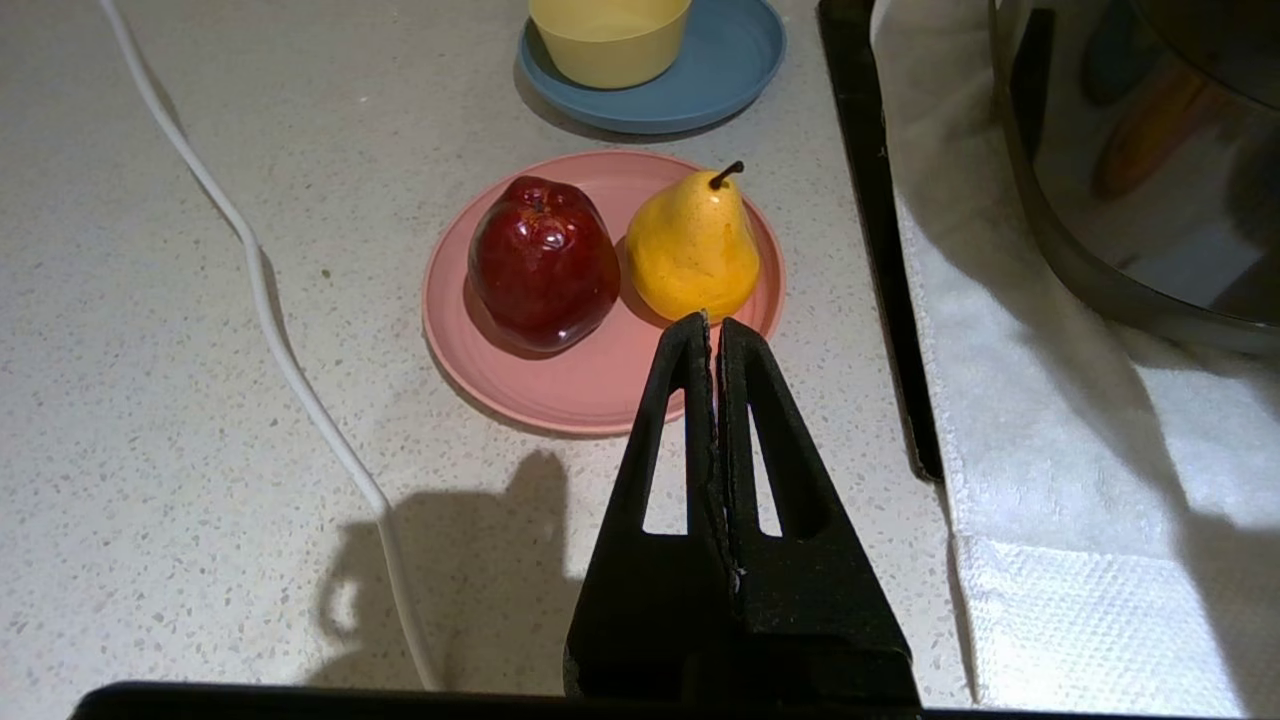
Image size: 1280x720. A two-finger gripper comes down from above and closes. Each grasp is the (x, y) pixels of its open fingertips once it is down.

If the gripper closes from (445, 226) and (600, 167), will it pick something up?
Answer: No

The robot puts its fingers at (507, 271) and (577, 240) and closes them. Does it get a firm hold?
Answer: No

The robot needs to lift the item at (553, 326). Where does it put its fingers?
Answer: [[450, 283], [629, 238]]

